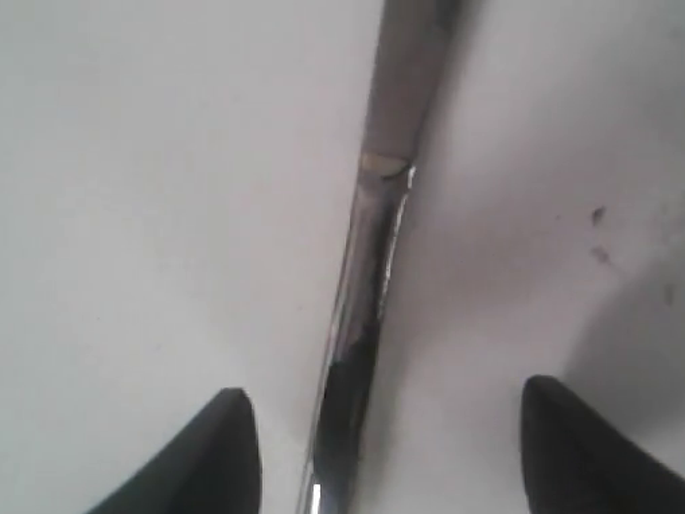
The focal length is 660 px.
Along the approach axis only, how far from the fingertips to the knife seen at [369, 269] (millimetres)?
About 36 millimetres
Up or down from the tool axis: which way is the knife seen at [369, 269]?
Up
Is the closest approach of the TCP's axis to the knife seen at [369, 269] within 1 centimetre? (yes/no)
No
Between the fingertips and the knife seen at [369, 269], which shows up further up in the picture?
The knife seen at [369, 269]
